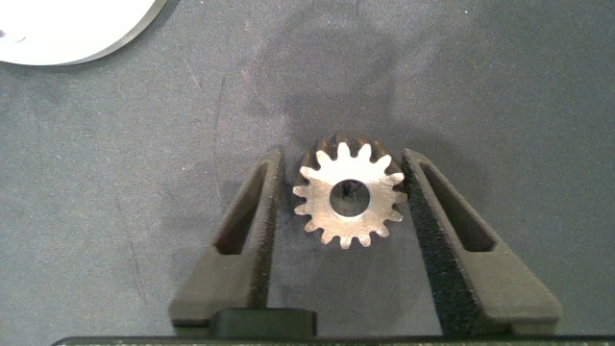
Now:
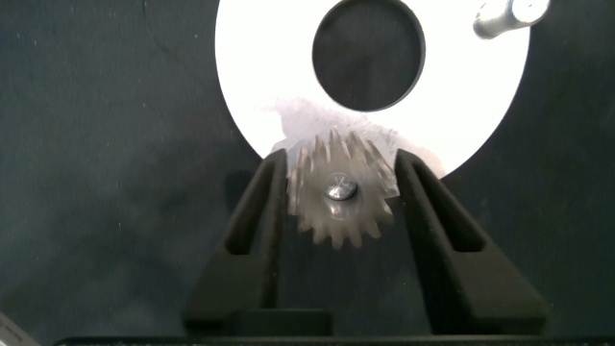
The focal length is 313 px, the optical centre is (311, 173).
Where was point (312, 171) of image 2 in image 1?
moved
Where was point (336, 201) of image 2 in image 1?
moved
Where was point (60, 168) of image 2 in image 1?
out of view
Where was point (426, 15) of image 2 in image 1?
out of view
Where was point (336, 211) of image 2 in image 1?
moved
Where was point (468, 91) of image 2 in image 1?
out of view
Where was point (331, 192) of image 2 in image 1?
moved
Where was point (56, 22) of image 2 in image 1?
out of view
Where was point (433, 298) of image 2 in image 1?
on the gripper
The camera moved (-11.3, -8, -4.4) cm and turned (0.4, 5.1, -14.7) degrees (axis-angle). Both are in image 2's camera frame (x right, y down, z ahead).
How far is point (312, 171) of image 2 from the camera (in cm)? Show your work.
In image 1: it moved, so can't triangulate
Estimated depth ≈ 11.0 cm
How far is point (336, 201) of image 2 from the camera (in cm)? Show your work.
In image 1: it moved, so can't triangulate
Estimated depth ≈ 11.9 cm
